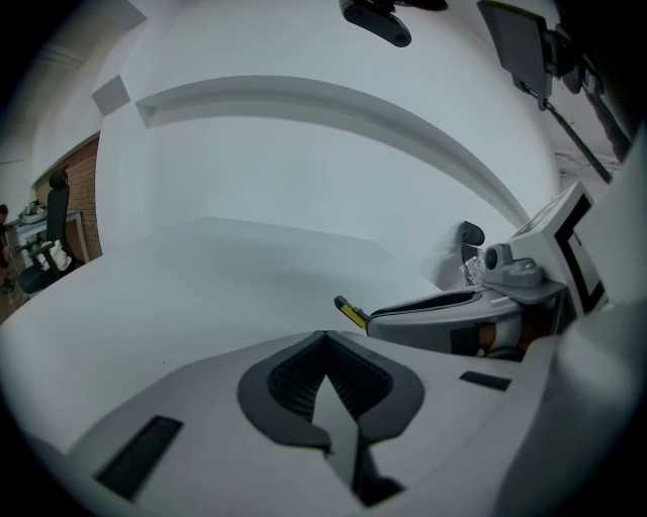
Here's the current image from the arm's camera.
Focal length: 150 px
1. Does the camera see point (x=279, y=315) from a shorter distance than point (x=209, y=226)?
Yes.
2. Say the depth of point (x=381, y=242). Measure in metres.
Around 0.936 m.
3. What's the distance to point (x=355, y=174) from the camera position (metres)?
Around 0.754 m.
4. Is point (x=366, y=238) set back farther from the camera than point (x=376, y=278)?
Yes.
